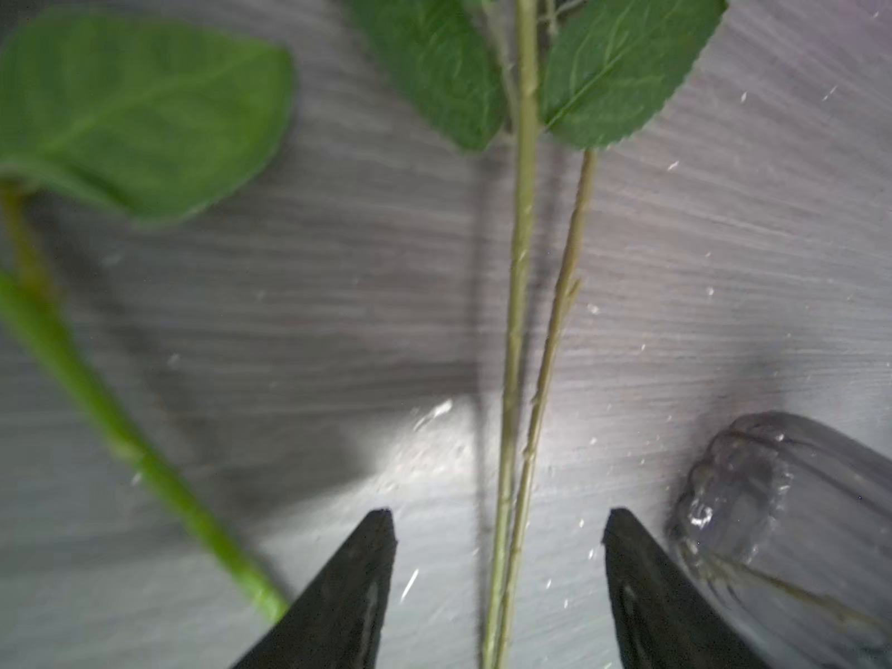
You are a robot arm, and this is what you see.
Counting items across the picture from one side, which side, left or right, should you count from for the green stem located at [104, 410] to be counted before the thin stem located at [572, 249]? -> left
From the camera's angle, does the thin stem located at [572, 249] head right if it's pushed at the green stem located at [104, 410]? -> no
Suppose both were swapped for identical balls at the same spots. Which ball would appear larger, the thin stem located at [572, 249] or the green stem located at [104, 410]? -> the green stem
